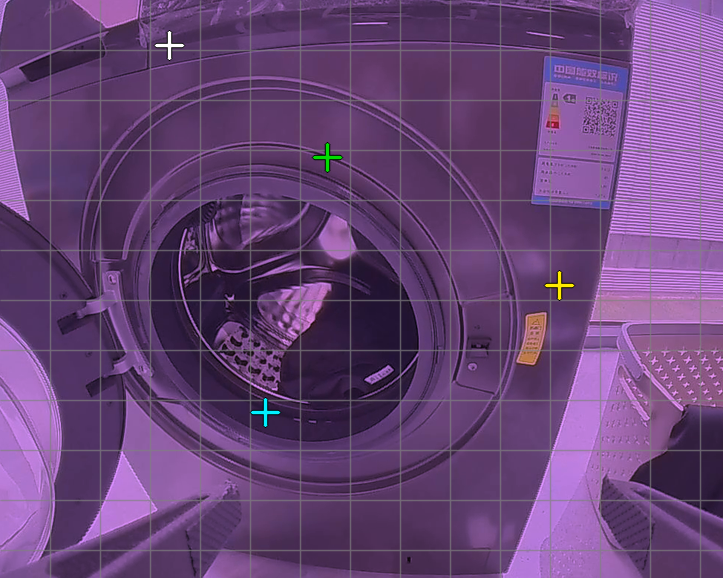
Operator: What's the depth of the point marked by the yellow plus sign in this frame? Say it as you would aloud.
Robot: Twenty-nine centimetres.
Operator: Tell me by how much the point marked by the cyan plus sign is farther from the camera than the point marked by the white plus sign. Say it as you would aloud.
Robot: Twenty-two centimetres.
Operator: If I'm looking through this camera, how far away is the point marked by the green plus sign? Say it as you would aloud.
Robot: Twenty-nine centimetres.
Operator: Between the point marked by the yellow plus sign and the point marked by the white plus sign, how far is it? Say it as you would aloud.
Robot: Thirty-seven centimetres.
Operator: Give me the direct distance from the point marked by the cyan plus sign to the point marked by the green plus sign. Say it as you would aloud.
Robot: Thirty-three centimetres.
